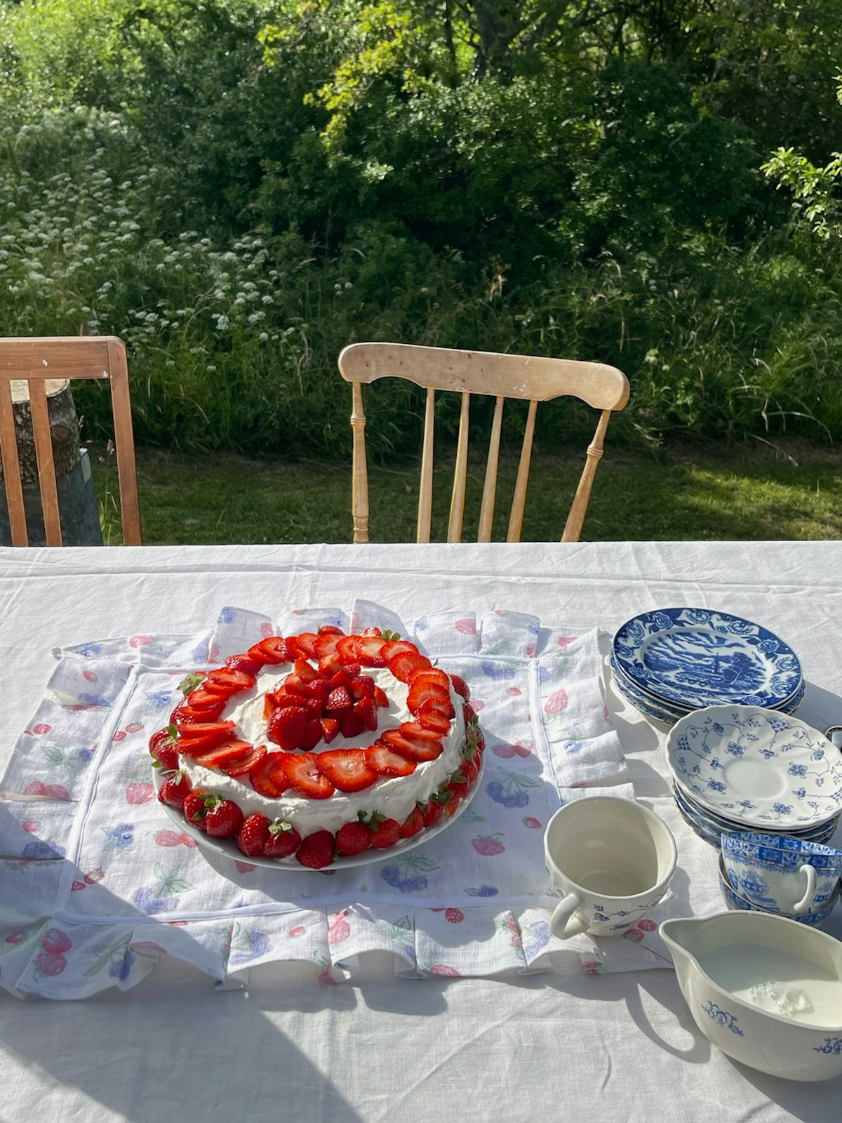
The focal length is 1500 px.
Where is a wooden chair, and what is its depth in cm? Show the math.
Pixel: (467, 384)
Edges: (353, 420), (606, 422)
Size in pixels = sqrt((606 - 353)**2 + (422 - 420)**2) = 253 px
Actual size ~ 32.9 cm
Depth = focal length * actual size / size in pixels = 1500 * 32.9 / 253 = 195.1 cm
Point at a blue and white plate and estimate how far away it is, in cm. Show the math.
Pixel: (667, 709)
Edges: (617, 693), (797, 707)
Size in pixels = sqrt((797 - 617)**2 + (707 - 693)**2) = 181 px
Actual size ~ 16.7 cm
Depth = focal length * actual size / size in pixels = 1500 * 16.7 / 181 = 138.4 cm
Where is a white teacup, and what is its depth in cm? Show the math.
Pixel: (606, 864)
Edges: (585, 931), (626, 800)
Size in pixels = sqrt((626 - 585)**2 + (931 - 800)**2) = 137 px
Actual size ~ 10.9 cm
Depth = focal length * actual size / size in pixels = 1500 * 10.9 / 137 = 119.3 cm
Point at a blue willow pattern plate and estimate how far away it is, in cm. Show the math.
Pixel: (705, 658)
Edges: (615, 643), (802, 676)
Size in pixels = sqrt((802 - 615)**2 + (676 - 643)**2) = 190 px
Actual size ~ 18.4 cm
Depth = focal length * actual size / size in pixels = 1500 * 18.4 / 190 = 145.3 cm
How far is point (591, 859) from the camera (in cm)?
120.3
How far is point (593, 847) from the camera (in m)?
1.202
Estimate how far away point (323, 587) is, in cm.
160.9
